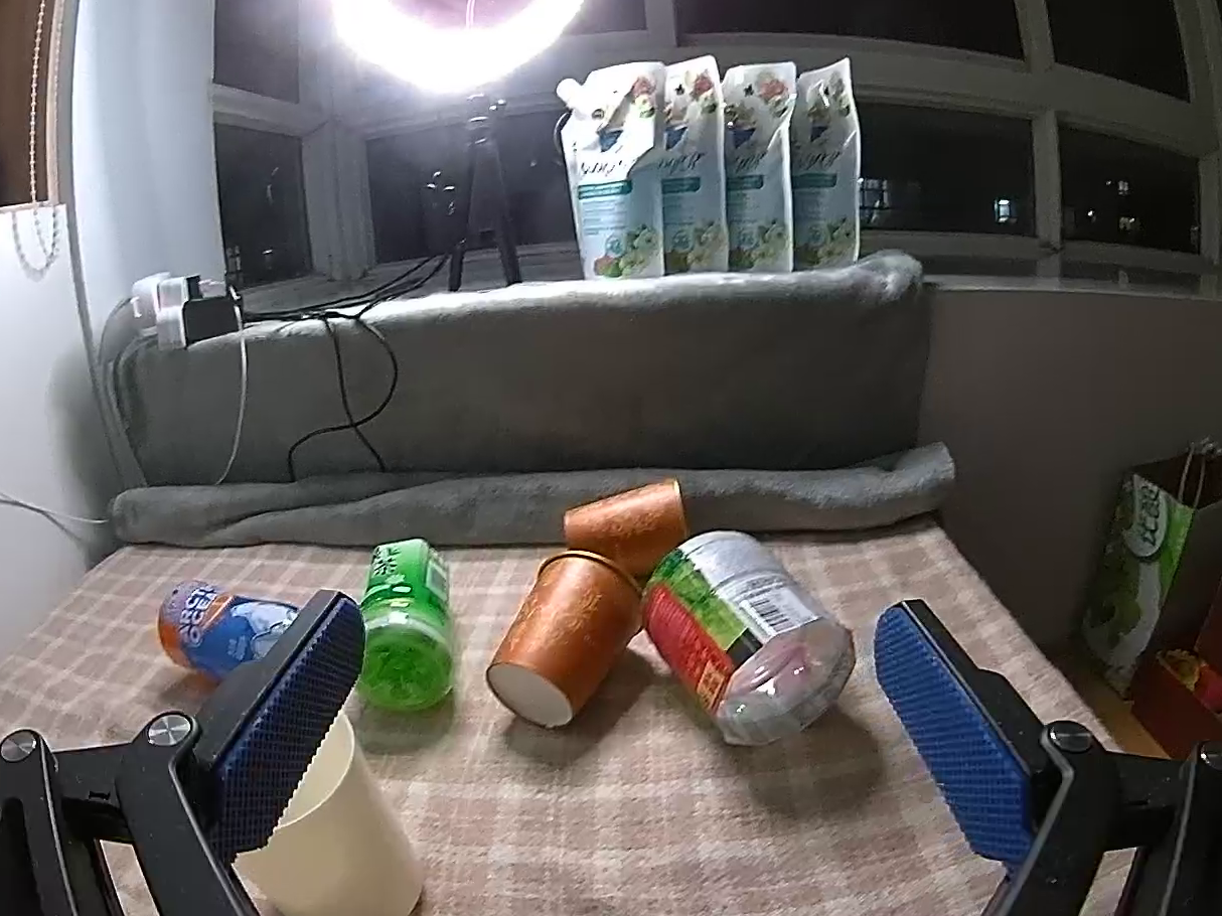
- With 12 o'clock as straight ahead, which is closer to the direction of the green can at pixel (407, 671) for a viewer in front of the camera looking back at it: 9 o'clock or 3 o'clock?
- 3 o'clock
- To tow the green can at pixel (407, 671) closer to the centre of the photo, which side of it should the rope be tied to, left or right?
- right
